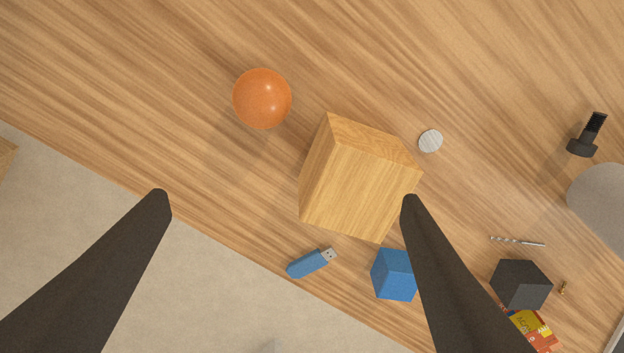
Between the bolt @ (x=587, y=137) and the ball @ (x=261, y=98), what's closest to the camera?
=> ball
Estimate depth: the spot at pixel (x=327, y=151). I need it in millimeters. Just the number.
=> 213
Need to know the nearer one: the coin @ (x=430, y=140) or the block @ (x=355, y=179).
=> block
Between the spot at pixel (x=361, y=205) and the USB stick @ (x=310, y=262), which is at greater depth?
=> USB stick @ (x=310, y=262)
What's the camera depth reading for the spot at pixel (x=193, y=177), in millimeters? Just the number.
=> 276
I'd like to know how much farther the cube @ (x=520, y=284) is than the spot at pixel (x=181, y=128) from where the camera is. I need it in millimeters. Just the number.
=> 51
